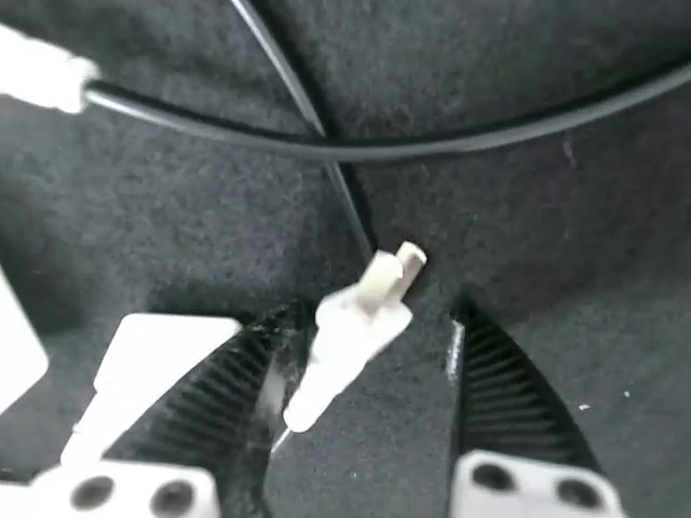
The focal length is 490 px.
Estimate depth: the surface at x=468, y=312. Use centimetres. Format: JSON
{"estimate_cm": 11.6}
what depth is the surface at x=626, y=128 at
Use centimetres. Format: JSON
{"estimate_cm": 8.9}
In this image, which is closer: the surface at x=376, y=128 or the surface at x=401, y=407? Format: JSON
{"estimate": "surface at x=376, y=128"}
